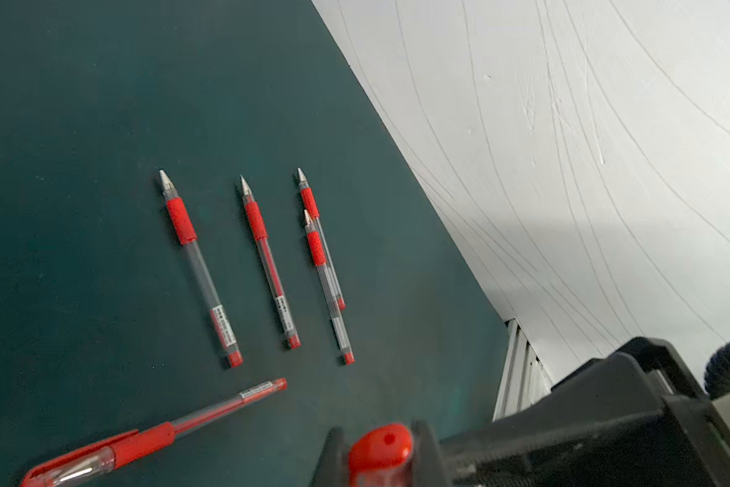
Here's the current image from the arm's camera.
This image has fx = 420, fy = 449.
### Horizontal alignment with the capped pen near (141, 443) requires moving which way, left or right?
left

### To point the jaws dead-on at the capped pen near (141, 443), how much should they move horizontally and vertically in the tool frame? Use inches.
left 4.6 inches, then down 4.0 inches

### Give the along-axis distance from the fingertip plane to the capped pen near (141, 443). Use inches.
3.1 inches

